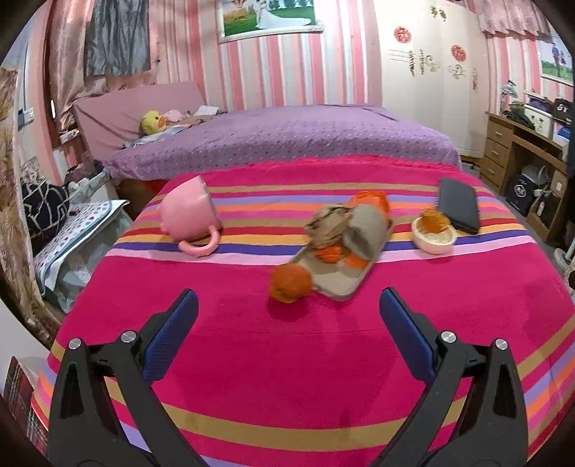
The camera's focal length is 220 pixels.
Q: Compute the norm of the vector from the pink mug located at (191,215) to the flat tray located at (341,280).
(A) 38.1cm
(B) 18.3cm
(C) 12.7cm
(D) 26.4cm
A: (B)
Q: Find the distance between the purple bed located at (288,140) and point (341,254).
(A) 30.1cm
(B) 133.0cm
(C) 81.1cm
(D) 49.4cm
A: (C)
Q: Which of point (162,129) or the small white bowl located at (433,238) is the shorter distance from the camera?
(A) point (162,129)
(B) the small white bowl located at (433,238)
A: (B)
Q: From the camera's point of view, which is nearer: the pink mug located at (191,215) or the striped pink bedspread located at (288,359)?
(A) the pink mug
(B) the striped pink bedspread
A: (B)
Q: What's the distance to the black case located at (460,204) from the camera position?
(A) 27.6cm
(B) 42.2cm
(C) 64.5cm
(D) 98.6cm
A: (A)
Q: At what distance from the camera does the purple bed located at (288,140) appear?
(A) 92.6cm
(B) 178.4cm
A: (A)
